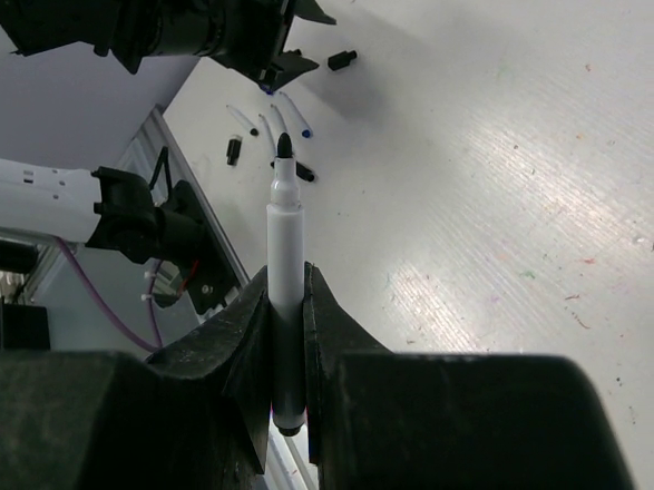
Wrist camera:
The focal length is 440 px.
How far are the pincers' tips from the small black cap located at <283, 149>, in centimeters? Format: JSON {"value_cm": 5.8}
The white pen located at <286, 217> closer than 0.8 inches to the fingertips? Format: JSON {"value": false}
